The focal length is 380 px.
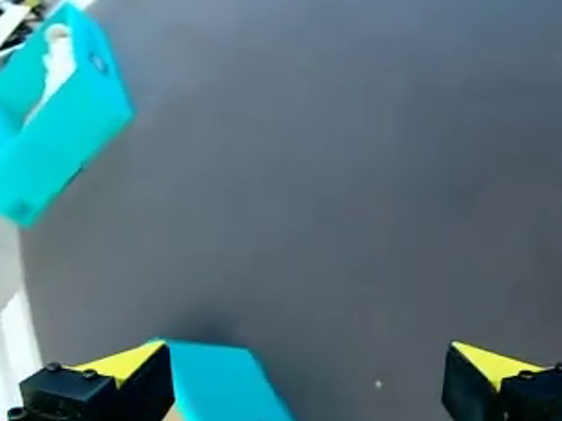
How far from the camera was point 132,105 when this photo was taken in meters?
0.59

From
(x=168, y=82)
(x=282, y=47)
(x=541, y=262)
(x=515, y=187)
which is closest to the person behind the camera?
(x=541, y=262)

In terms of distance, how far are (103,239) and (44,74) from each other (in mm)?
531

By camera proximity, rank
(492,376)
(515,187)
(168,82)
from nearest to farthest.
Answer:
(492,376) < (515,187) < (168,82)

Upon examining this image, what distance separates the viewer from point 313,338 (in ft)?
1.14

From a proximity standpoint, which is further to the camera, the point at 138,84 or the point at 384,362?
the point at 138,84

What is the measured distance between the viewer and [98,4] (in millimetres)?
875

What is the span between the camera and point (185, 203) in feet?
1.52

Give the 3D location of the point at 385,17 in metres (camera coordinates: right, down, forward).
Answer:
(0.138, -0.262, 0.456)

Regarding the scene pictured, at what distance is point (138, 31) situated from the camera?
694 millimetres

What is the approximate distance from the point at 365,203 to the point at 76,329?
1.393ft

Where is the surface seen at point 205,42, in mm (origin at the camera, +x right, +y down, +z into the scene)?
(-129, -275, 580)

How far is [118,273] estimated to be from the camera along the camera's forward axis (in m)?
0.47

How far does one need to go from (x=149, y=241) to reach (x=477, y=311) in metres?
0.38

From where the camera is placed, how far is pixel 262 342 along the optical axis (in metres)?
0.36

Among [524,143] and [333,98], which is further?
[333,98]

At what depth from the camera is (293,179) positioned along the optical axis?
0.42 m

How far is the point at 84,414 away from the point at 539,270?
0.35 metres

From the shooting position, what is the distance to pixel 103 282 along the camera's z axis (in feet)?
1.56

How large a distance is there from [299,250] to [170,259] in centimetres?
16.2

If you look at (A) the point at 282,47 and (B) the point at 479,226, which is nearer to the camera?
(B) the point at 479,226

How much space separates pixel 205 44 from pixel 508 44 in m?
0.46

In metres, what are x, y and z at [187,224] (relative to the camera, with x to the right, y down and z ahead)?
(-0.113, 0.018, 0.451)
